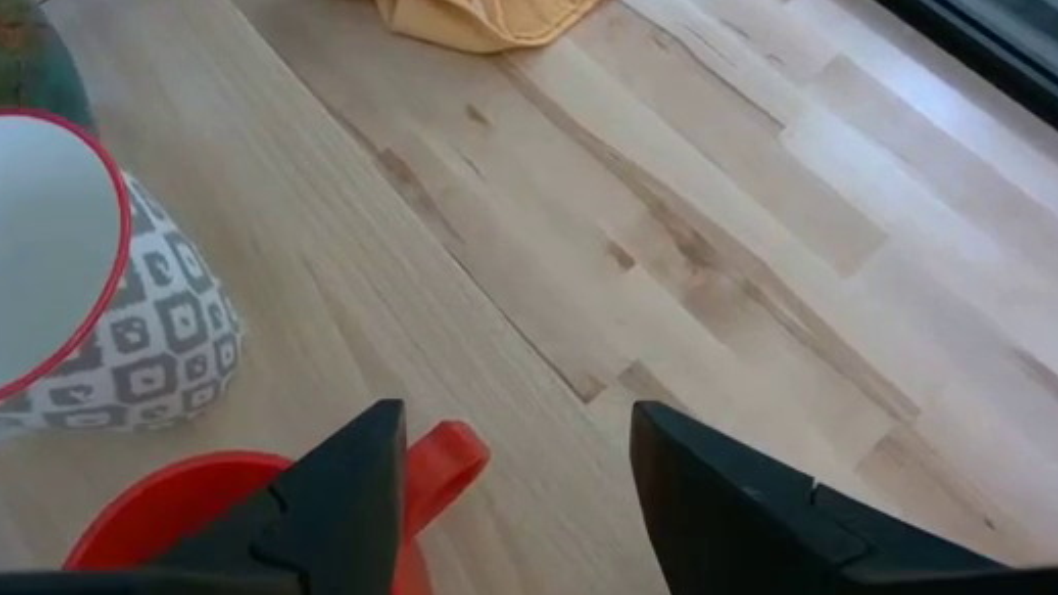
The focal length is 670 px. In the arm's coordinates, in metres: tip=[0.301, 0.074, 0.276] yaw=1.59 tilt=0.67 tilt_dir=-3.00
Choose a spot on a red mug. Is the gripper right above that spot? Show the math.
Red mug: at (182, 493)
Going straight down, the gripper lands at: (540, 482)
Offset right in the image ≈ -0.090 m
Offset up in the image ≈ -0.008 m
Image right, in the arm's axes = (cos(yaw), sin(yaw)) = (cos(1.59), sin(1.59)) = (-0.019, 1.000)
Image up, in the arm's axes = (-sin(yaw), cos(yaw)) = (-1.000, -0.019)
Move = offset right × image right + offset up × image up = -0.090 × (-0.019, 1.000) + (-0.008) × (-1.000, -0.019) = (0.010, -0.090) m
New position = tip + move = (0.301, 0.074) + (0.010, -0.090) = (0.311, -0.016) m
Length of the move = √(0.010² + (-0.090)²) = 0.091 m
Lined up (within 0.02 m)? 0.091 ≥ 0.02, so no
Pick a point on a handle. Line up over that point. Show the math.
Handle: at (450, 452)
Going straight down, the gripper lands at: (540, 482)
Offset right in the image ≈ -0.023 m
Offset up in the image ≈ 0.003 m
Image right, in the arm's axes = (cos(yaw), sin(yaw)) = (cos(1.59), sin(1.59)) = (-0.019, 1.000)
Image up, in the arm's axes = (-sin(yaw), cos(yaw)) = (-1.000, -0.019)
Move = offset right × image right + offset up × image up = -0.023 × (-0.019, 1.000) + 0.003 × (-1.000, -0.019) = (-0.003, -0.023) m
New position = tip + move = (0.301, 0.074) + (-0.003, -0.023) = (0.298, 0.051) m
Length of the move = √((-0.003)² + (-0.023)²) = 0.023 m
Already lined up (within 0.02 m)? 0.023 ≥ 0.02, so no
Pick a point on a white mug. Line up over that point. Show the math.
White mug: at (29, 309)
Going straight down, the gripper lands at: (540, 482)
Offset right in the image ≈ -0.134 m
Offset up in the image ≈ 0.039 m
Image right, in the arm's axes = (cos(yaw), sin(yaw)) = (cos(1.59), sin(1.59)) = (-0.019, 1.000)
Image up, in the arm's axes = (-sin(yaw), cos(yaw)) = (-1.000, -0.019)
Move = offset right × image right + offset up × image up = -0.134 × (-0.019, 1.000) + 0.039 × (-1.000, -0.019) = (-0.036, -0.135) m
New position = tip + move = (0.301, 0.074) + (-0.036, -0.135) = (0.265, -0.061) m
Length of the move = √((-0.036)² + (-0.135)²) = 0.140 m
Already lined up (within 0.02 m)? 0.140 ≥ 0.02, so no
